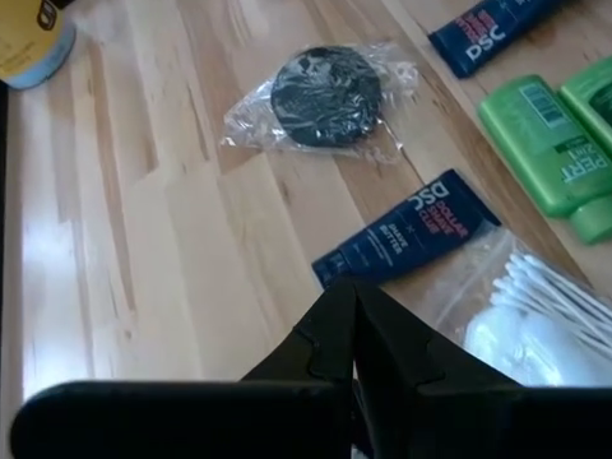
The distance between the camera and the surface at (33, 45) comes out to 453 mm.
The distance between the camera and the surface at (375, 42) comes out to 307 mm.
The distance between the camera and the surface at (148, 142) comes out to 369 mm.
